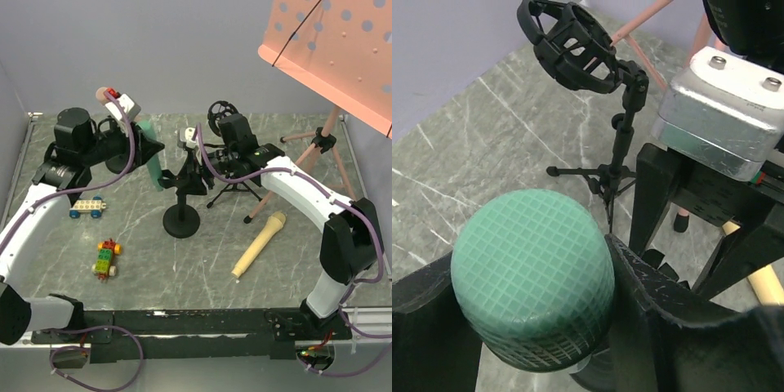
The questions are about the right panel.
Give me the depth of the teal mic at <533, 273>. Round it. -> 9 centimetres
Find the depth of the spot at pixel <656, 287>. Round it. -> 9 centimetres
How far from the spot at pixel <656, 287> is the teal mic at <533, 273>? Round it. -> 3 centimetres
Quick one: depth of the spot at pixel <514, 373>? Round it. -> 40 centimetres
Work out how much farther the spot at pixel <668, 181> lies from the camera than the spot at pixel <617, 269> does. Round it. -> 7 centimetres
